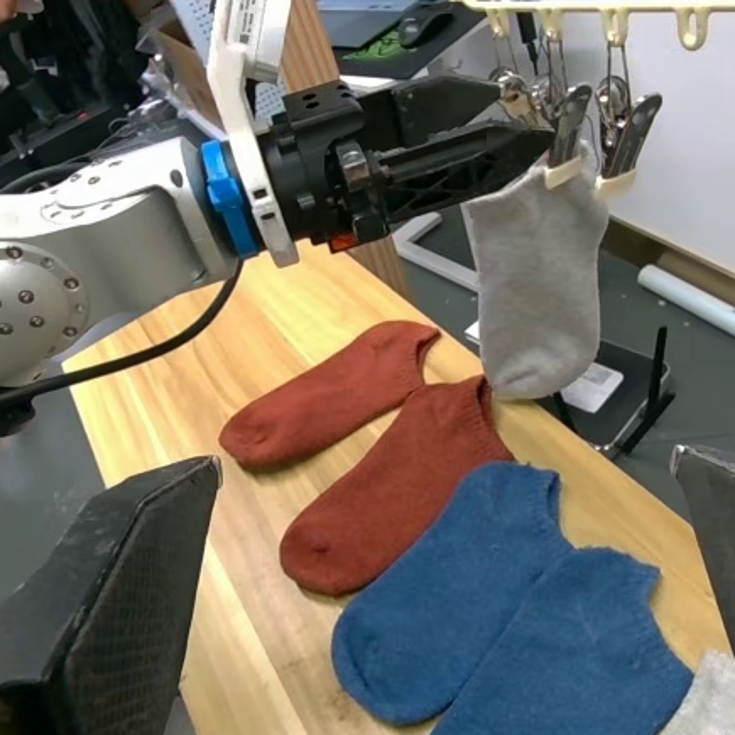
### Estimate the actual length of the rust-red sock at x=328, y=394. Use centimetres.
19.1

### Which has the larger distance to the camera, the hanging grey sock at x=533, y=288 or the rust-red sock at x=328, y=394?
rust-red sock

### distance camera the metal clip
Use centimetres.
29.4

